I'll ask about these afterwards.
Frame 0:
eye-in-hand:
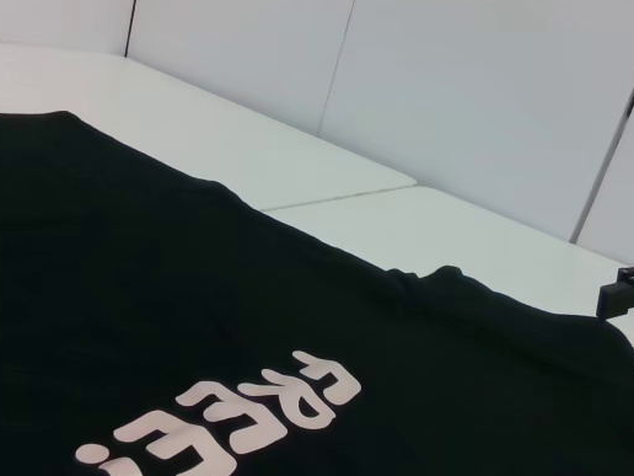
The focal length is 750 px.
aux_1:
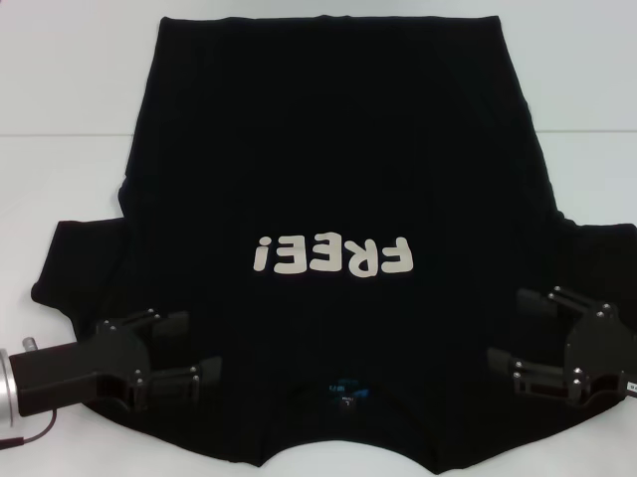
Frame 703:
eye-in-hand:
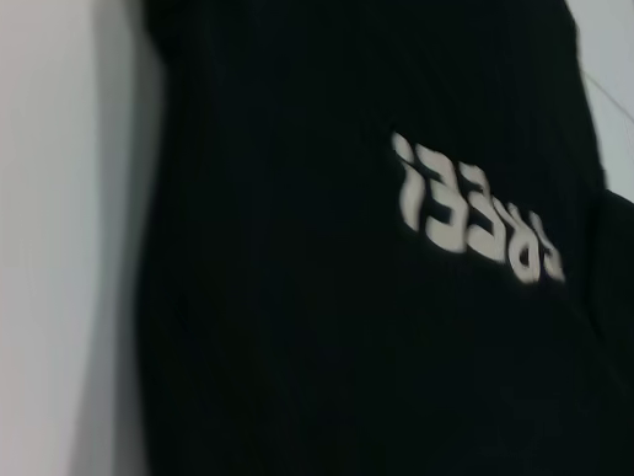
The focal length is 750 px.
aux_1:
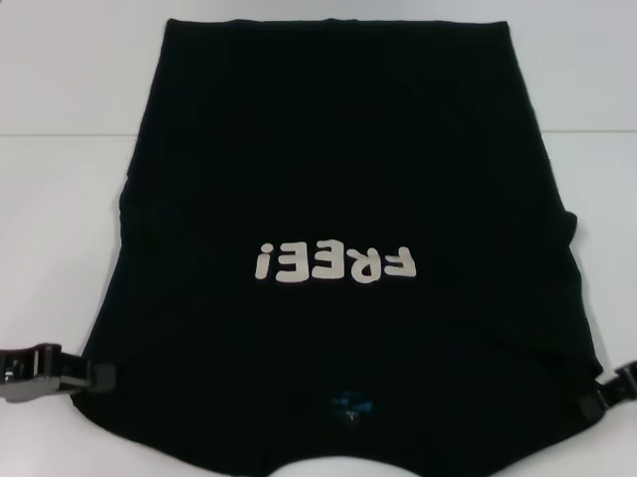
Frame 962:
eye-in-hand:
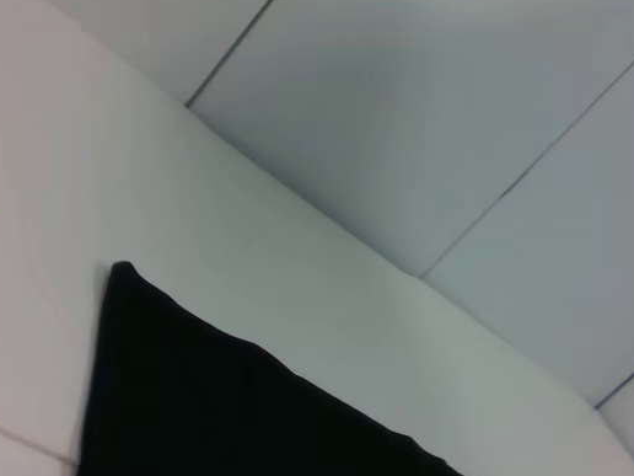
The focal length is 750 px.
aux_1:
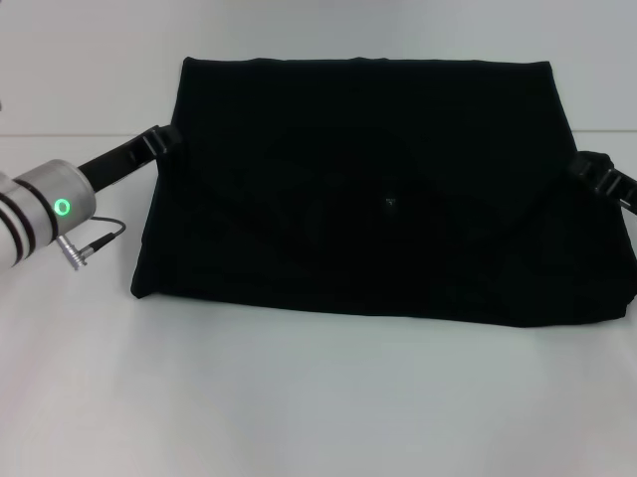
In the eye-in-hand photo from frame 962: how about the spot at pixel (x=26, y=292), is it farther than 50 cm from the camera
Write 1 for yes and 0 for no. 0
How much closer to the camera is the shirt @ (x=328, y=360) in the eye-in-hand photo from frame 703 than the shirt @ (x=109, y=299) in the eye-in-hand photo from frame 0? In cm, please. 18.3 cm
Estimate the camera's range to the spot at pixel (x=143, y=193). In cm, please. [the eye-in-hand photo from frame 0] 62.1 cm
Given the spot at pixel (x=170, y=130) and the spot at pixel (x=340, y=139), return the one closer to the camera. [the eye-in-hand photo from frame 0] the spot at pixel (x=170, y=130)
